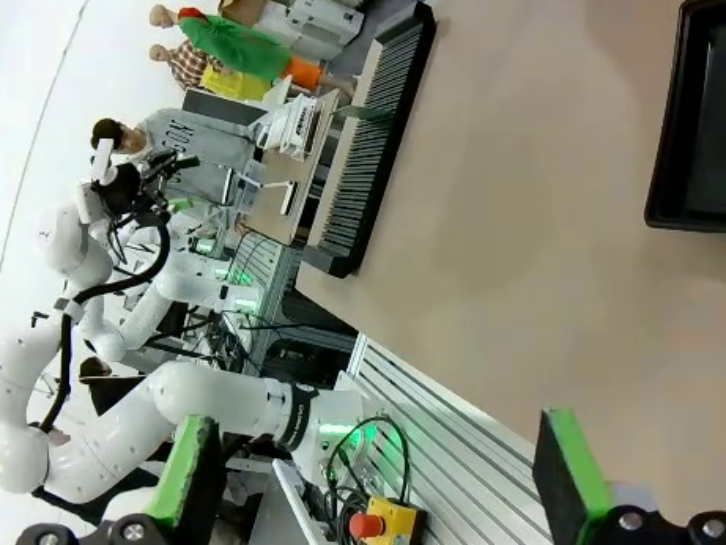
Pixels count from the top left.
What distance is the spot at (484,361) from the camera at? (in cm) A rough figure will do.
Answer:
approximately 55 cm
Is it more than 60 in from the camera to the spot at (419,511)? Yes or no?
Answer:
no
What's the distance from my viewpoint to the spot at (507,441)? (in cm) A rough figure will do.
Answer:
approximately 70 cm
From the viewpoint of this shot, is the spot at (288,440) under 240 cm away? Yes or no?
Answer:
yes
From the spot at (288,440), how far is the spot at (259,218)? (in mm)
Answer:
approximately 1622 mm
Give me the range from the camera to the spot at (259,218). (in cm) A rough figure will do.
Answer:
approximately 252 cm
